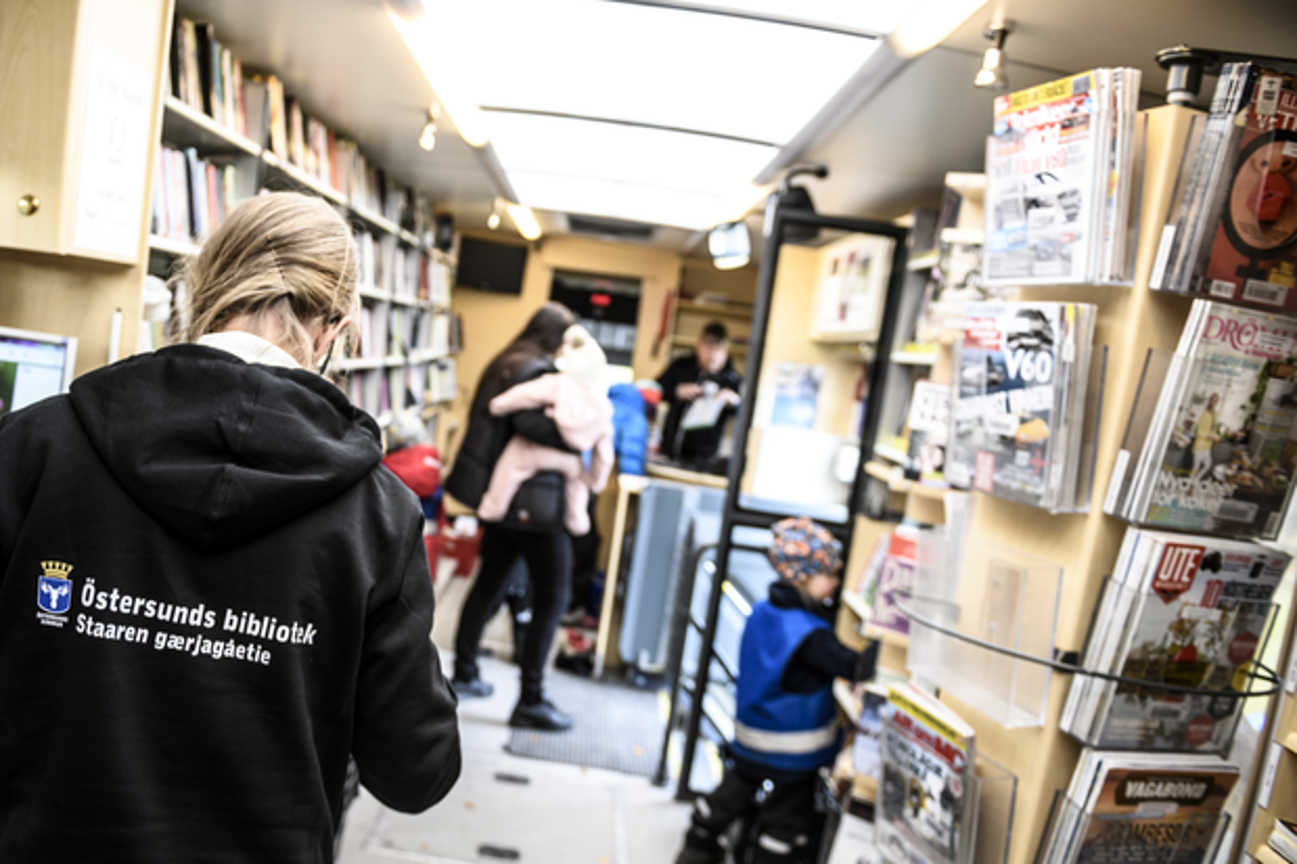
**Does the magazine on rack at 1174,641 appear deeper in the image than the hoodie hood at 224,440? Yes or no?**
yes

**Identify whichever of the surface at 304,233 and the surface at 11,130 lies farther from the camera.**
surface at 11,130

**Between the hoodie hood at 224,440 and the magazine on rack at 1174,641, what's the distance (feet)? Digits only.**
4

